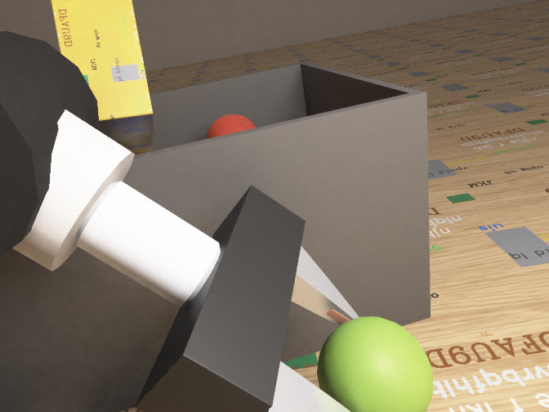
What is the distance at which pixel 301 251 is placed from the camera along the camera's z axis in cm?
31.6

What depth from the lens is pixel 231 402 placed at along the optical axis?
0.200 metres

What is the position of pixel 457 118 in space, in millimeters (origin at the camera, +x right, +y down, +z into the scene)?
(398, -190, 1026)

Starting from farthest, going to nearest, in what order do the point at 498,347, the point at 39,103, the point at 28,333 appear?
1. the point at 498,347
2. the point at 28,333
3. the point at 39,103

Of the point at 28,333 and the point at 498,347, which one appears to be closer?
the point at 28,333

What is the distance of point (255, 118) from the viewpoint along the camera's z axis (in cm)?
63.7

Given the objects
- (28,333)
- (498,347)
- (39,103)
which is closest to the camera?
(39,103)

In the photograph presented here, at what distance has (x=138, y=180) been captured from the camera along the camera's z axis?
332 mm

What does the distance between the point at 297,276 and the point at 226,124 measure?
29.3 cm

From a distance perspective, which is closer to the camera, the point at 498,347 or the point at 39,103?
the point at 39,103

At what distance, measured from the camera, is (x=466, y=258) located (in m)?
0.539

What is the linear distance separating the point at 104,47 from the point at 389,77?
1.347m

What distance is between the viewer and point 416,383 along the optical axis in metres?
0.254

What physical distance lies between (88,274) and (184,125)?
311mm

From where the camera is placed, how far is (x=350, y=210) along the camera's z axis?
1.276ft

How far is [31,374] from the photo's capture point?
36.7 cm

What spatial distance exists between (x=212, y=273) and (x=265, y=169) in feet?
0.436

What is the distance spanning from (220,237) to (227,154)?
0.257 ft

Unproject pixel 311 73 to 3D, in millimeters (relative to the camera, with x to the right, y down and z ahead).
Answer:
(47, -169, 591)

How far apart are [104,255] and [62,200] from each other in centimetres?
4.0

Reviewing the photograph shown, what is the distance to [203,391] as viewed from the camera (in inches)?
7.84

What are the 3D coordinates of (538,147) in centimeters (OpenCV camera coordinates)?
(45.1, -10.0, 80.8)
